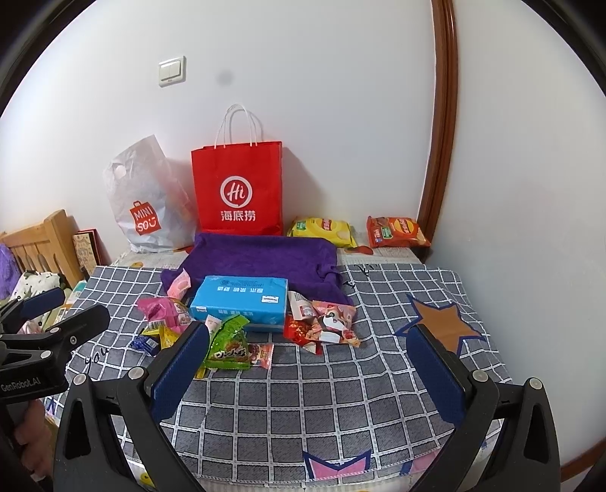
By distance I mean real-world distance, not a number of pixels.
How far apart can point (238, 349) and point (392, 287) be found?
344 millimetres

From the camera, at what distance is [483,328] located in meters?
0.364

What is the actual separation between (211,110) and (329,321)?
2.003 ft

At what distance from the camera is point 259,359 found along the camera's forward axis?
0.310 meters

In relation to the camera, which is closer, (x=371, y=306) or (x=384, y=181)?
(x=371, y=306)

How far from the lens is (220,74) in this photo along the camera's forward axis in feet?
1.497

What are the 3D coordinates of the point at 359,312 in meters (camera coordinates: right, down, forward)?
(0.094, 0.100, 0.412)

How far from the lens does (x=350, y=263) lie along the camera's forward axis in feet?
1.869

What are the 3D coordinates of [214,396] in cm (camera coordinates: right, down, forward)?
(-12.4, 18.5, 25.2)

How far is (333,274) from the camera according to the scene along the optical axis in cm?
46.0

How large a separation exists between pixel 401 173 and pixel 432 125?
0.196 meters

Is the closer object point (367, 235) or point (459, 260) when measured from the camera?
point (459, 260)

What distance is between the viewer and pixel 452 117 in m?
0.496

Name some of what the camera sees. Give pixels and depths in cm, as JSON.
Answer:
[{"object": "green packet", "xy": [227, 344], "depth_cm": 27.1}, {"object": "light blue tissue pack", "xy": [241, 301], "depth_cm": 34.9}]

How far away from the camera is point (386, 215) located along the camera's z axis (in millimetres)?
729

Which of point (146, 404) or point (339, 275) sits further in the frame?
point (339, 275)

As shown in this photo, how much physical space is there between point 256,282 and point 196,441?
26.9 centimetres

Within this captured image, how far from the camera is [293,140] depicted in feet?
1.936
